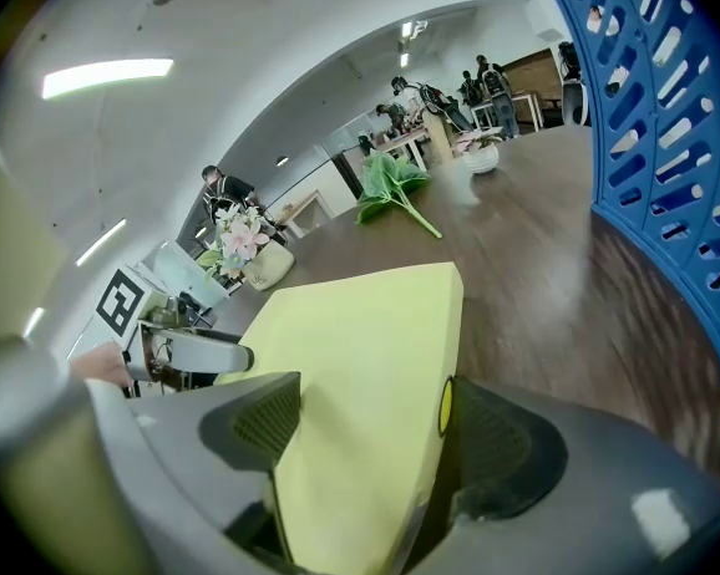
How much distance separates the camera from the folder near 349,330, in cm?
Looks like 10.6 cm.
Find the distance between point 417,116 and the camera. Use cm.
Point 417,116 sits about 177.2 cm away.
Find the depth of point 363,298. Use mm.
Depth: 114 mm.
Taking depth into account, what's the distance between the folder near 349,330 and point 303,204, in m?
Straight line: 2.441 m.
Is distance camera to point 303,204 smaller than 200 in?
yes
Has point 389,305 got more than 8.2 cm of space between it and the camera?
yes
